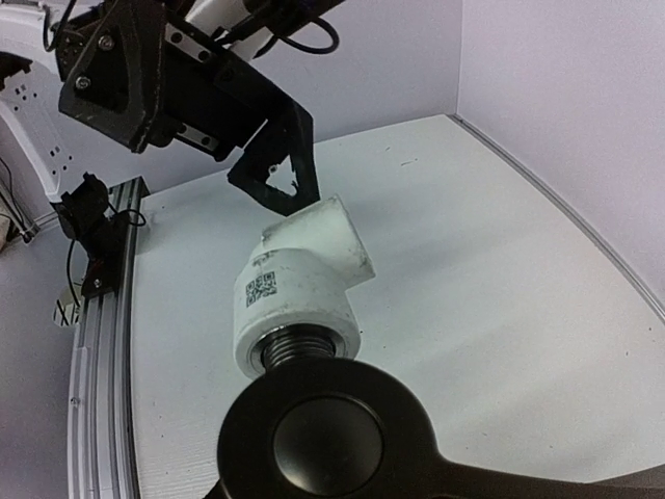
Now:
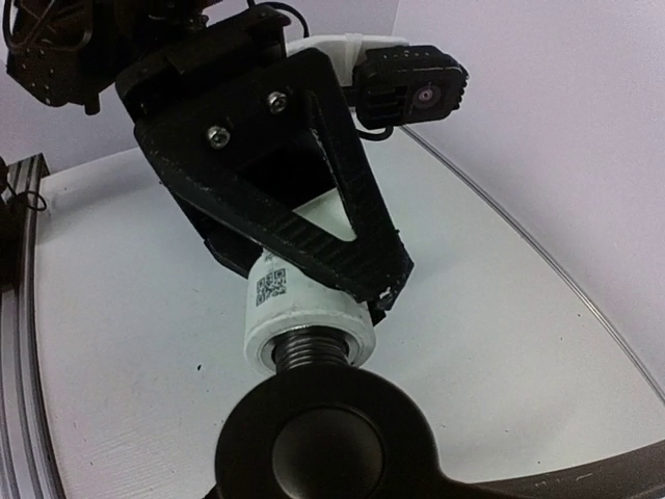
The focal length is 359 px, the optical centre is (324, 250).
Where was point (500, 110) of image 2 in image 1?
[568, 108]
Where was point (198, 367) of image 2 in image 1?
hidden
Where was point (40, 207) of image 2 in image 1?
[140, 223]
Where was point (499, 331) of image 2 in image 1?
[560, 339]
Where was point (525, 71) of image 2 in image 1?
[586, 64]
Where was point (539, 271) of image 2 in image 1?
[612, 277]
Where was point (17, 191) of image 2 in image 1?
[119, 210]
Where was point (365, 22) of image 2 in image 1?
[431, 32]
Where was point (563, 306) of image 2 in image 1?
[636, 314]
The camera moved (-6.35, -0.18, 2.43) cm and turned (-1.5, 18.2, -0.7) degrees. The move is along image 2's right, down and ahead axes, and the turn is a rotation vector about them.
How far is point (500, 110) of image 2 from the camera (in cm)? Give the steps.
Same point in image 1: (568, 108)
Lens distortion: too large to triangulate
Estimated depth ~ 54.7 cm
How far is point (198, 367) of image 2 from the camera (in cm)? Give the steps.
Same point in image 1: hidden, so can't triangulate
Estimated depth ~ 33.7 cm
